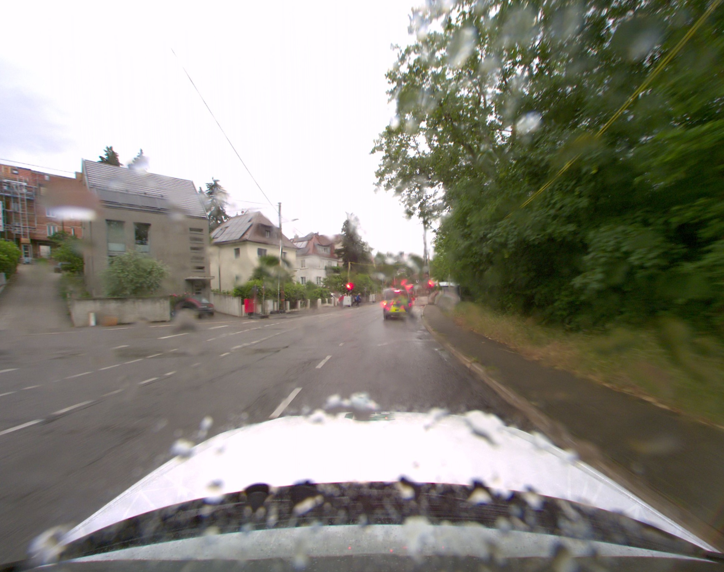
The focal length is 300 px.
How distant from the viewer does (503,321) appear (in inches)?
388

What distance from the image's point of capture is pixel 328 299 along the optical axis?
1562 inches

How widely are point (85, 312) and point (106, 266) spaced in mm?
8737

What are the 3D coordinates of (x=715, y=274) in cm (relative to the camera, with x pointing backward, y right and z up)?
(-401, 471, 14)

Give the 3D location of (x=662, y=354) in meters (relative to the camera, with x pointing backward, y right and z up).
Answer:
(-4.43, 4.45, -1.00)

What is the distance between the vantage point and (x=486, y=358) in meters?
6.46

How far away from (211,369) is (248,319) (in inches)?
529

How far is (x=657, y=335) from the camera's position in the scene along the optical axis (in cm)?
494

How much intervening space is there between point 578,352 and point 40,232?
67.2 metres

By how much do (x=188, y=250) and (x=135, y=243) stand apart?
3.60 m

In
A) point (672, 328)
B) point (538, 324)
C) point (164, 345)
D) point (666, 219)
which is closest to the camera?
point (672, 328)

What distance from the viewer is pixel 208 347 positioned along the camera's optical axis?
9.62 metres

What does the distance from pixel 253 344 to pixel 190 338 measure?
3217mm

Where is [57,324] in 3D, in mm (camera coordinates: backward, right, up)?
(-16206, -16079, -2011)

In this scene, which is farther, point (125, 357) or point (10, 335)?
point (10, 335)

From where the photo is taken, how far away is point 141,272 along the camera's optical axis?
2005 centimetres

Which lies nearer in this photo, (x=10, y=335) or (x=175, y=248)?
(x=10, y=335)

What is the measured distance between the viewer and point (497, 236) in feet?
23.9

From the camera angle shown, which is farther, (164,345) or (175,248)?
(175,248)

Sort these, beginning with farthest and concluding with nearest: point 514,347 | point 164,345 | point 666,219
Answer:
point 164,345 > point 514,347 > point 666,219

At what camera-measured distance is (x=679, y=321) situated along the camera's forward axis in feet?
16.7

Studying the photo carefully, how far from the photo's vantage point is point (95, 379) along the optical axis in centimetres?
598

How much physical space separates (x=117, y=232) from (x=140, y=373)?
23.1 m
